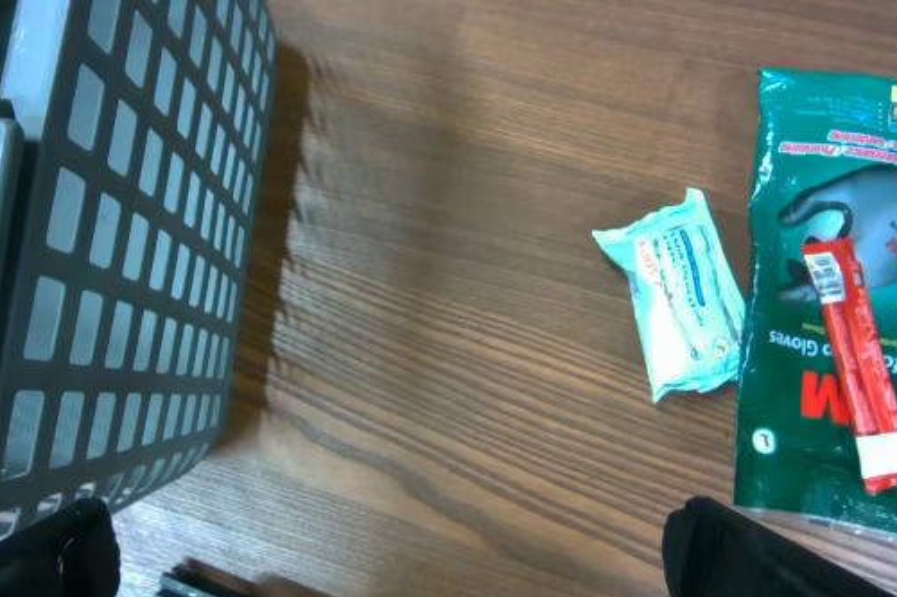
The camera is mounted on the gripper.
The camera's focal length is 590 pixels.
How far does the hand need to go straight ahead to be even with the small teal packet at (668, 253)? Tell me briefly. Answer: Around 27.5 centimetres forward.
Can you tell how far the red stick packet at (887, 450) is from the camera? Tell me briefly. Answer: About 34.4 centimetres from the camera.
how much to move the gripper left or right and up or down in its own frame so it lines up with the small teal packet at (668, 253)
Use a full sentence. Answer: Move the gripper 16.8 centimetres to the right and 4.8 centimetres down.
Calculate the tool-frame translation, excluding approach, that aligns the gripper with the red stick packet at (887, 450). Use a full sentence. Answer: The gripper should go 29.1 centimetres to the right and 14.7 centimetres down.
